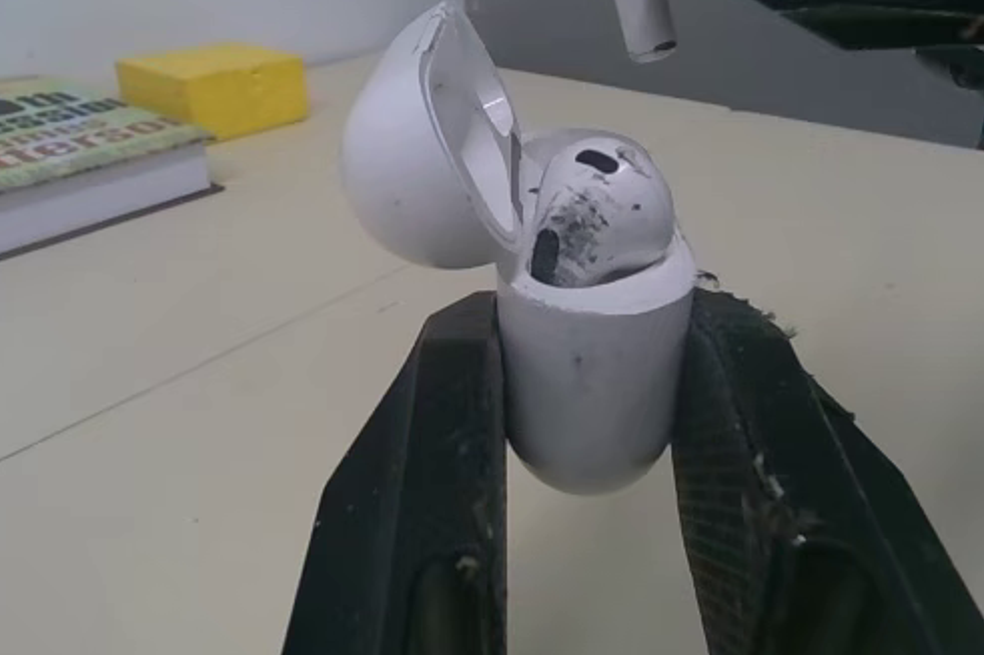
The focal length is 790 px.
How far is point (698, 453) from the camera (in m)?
0.074
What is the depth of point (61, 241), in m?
0.404
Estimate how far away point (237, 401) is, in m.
0.276
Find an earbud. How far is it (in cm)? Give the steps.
Location: (606, 209)
Endpoints: (602, 137), (602, 283)
Size in the image = 283 - 137 = 146 px
Physical size ≈ 1.5 cm
Distance from the camera = focal length · physical size / size in the image = 790 · 1.5 / 146 = 8.1 cm
